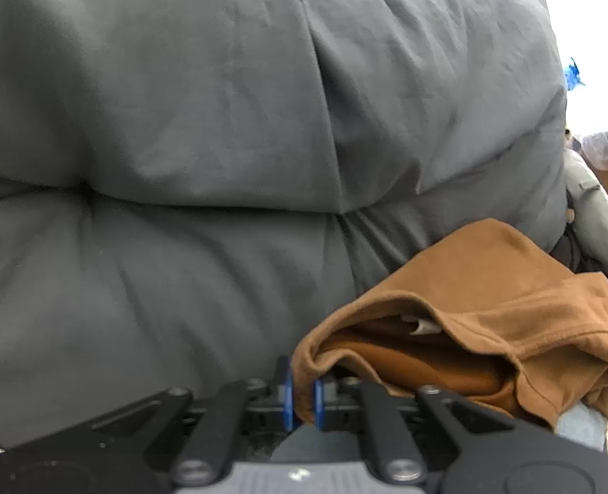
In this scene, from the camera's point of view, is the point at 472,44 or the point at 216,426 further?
the point at 472,44

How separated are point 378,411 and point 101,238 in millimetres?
175

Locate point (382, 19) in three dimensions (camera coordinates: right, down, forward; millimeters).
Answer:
(57, -168, 219)

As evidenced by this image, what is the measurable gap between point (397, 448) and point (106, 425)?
66mm

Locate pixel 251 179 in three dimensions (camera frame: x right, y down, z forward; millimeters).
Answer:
(-30, -39, 202)

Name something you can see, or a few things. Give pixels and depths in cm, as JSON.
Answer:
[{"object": "big grey cushions", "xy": [207, 135], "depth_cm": 18.1}]

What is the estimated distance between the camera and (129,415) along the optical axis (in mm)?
74

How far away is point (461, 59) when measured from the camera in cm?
27.5

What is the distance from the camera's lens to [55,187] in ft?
0.549

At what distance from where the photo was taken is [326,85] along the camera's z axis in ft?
0.687

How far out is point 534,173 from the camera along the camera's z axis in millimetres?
378

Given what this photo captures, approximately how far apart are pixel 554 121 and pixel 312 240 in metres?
0.392

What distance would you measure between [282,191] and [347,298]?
0.364ft

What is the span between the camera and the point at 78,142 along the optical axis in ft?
0.495

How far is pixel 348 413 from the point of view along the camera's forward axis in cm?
9.4

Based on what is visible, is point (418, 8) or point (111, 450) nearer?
point (111, 450)

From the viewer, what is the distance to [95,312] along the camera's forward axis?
17.2 cm

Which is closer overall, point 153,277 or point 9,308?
point 9,308
